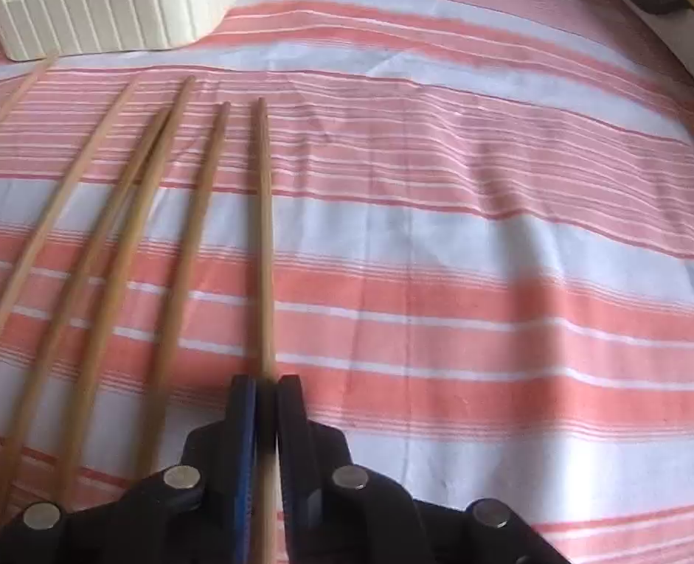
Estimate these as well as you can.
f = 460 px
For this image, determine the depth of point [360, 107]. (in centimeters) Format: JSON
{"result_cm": 19.3}
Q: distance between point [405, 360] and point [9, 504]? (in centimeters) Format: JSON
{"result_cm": 13.0}
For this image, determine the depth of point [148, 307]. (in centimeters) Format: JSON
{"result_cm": 13.5}
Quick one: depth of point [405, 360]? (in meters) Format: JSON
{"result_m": 0.135}
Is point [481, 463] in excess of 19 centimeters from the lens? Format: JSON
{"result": false}
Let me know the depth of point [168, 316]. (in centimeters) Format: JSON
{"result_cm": 13.4}
